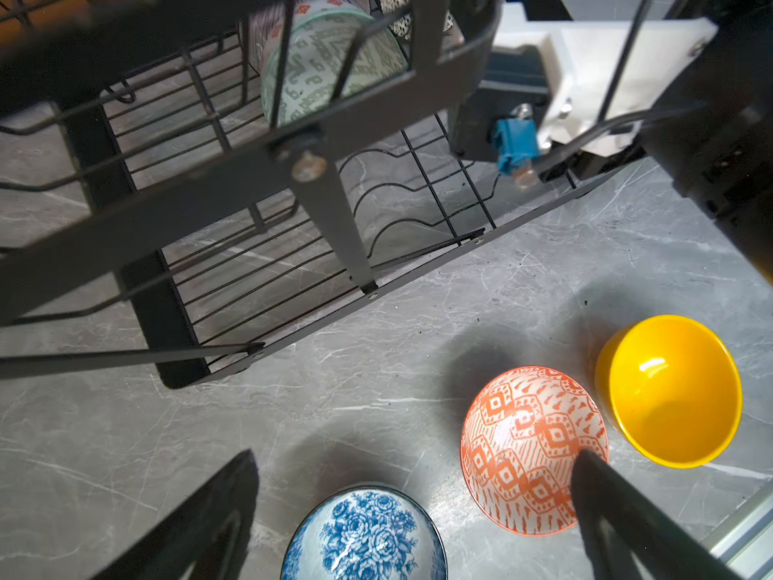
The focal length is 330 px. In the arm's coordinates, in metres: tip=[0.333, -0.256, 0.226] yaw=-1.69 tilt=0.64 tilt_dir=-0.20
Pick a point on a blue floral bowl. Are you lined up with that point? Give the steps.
Blue floral bowl: pixel (368, 534)
Where the gripper would land if lowered straight down: (401, 383)
Error right in the picture ≈ -0.027 m
Error up in the picture ≈ -0.116 m
Picture right, in the arm's axes = (cos(yaw), sin(yaw)) = (cos(-1.69), sin(-1.69)) = (-0.119, -0.993)
Picture up, in the arm's axes = (-sin(yaw), cos(yaw)) = (0.993, -0.119)
Move = error right × picture right + error up × picture up = -0.027 × (-0.119, -0.993) + (-0.116) × (0.993, -0.119) = (-0.112, 0.041) m
Target = tip + move = (0.333, -0.256) + (-0.112, 0.041) = (0.221, -0.215) m
Distance to move = √((-0.112)² + 0.041²) = 0.119 m
Lined up (within 0.02 m)? 0.119 ≥ 0.02, so no
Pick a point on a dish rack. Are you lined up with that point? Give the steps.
Dish rack: pixel (243, 252)
Where the gripper would land if lowered straight down: (401, 383)
Error right in the picture ≈ -0.149 m
Error up in the picture ≈ 0.114 m
Picture right, in the arm's axes = (cos(yaw), sin(yaw)) = (cos(-1.69), sin(-1.69)) = (-0.119, -0.993)
Picture up, in the arm's axes = (-sin(yaw), cos(yaw)) = (0.993, -0.119)
Move = error right × picture right + error up × picture up = -0.149 × (-0.119, -0.993) + 0.114 × (0.993, -0.119) = (0.131, 0.134) m
Target = tip + move = (0.333, -0.256) + (0.131, 0.134) = (0.464, -0.122) m
Distance to move = √(0.131² + 0.134²) = 0.187 m
Lined up (within 0.02 m)? 0.187 ≥ 0.02, so no
